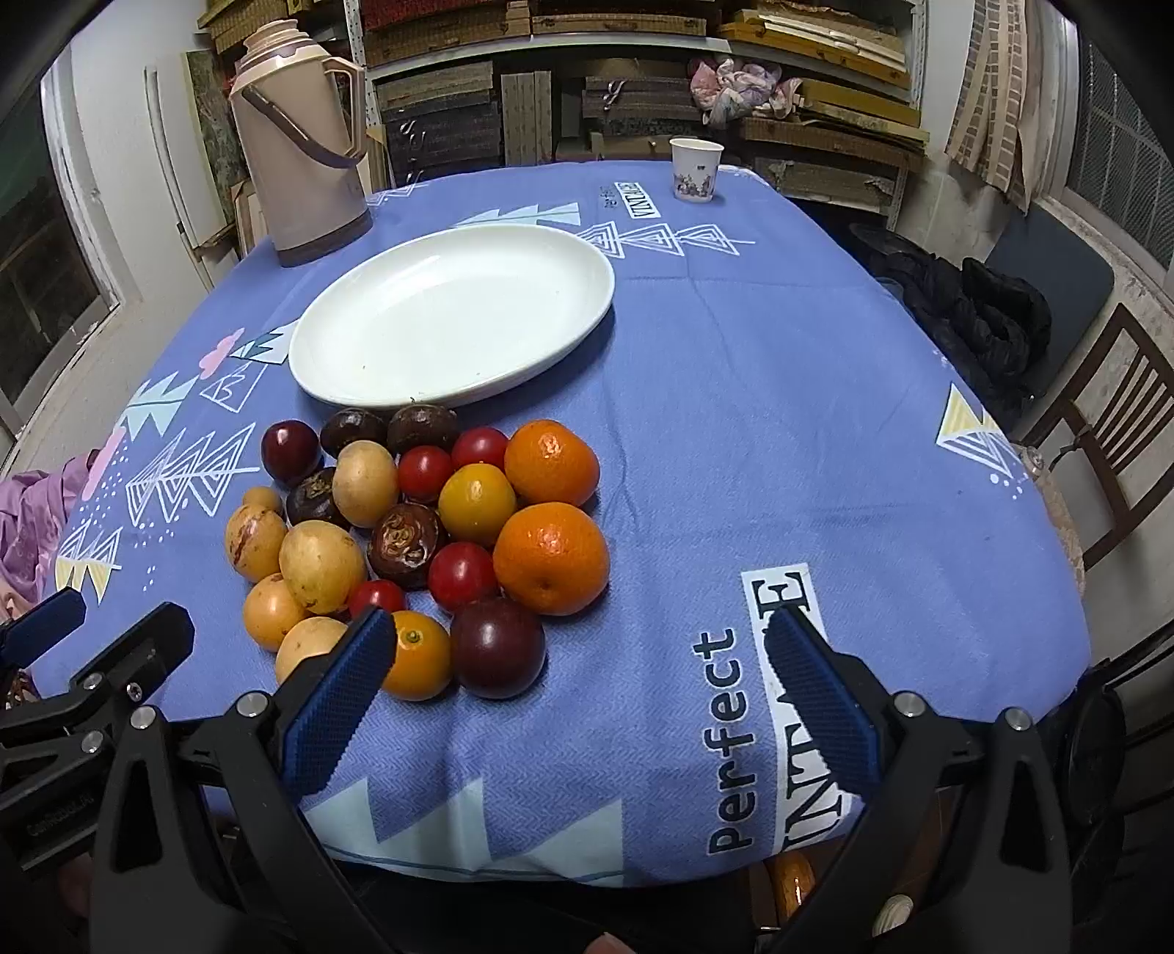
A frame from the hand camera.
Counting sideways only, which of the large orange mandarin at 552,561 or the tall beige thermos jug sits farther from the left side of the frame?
the large orange mandarin
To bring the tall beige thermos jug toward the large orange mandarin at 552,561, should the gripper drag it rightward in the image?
yes
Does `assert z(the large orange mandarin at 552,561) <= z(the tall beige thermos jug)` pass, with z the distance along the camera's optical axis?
yes
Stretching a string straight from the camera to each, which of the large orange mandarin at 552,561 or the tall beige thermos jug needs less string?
the large orange mandarin
